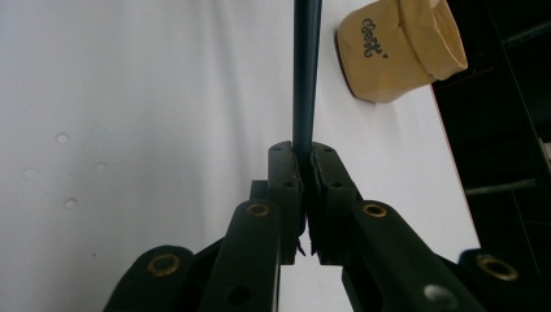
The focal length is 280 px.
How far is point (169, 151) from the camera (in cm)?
11.9
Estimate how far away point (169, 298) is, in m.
0.05
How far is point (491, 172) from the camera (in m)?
1.41
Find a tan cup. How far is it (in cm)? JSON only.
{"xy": [398, 39], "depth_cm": 20.5}
